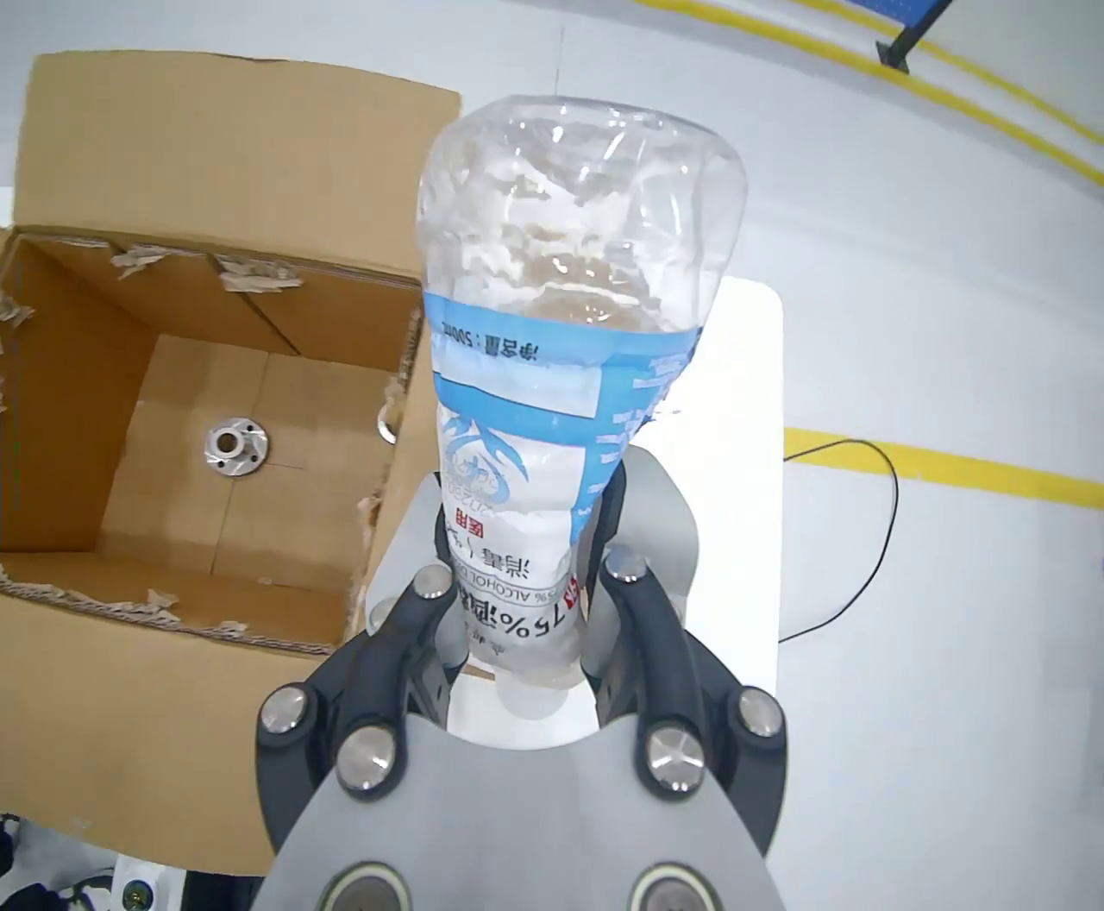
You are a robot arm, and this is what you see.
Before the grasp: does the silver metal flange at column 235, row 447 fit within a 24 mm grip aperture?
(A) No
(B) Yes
A
